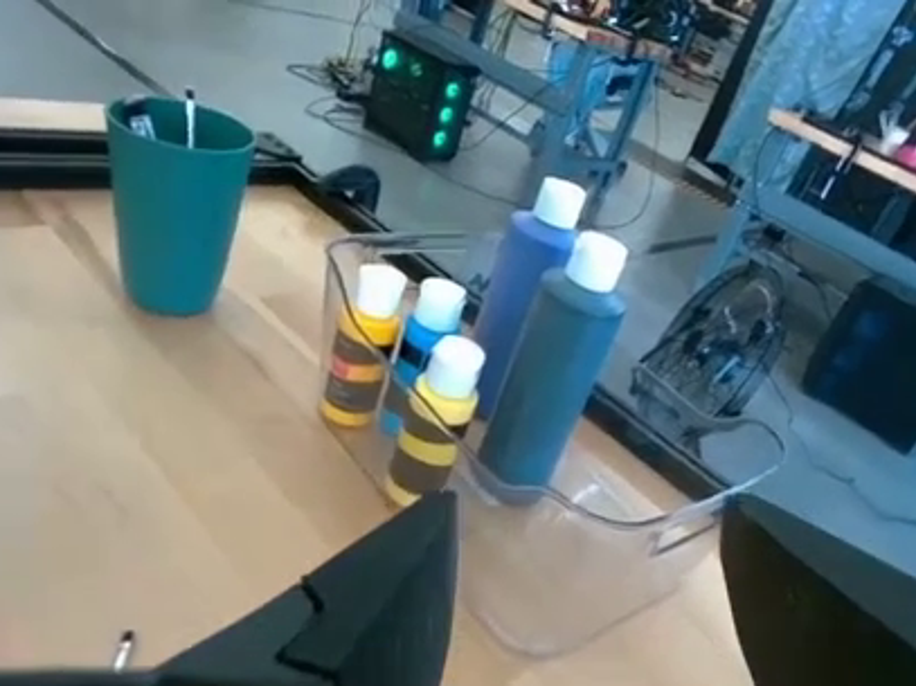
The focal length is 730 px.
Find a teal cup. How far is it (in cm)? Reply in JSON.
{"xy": [181, 183], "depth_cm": 43.5}
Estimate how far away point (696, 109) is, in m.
4.799
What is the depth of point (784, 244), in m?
3.313
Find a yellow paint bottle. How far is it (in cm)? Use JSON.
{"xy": [365, 338], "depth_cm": 38.8}
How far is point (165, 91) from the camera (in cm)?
317.5
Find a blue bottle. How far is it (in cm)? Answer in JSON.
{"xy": [575, 313], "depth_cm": 38.0}
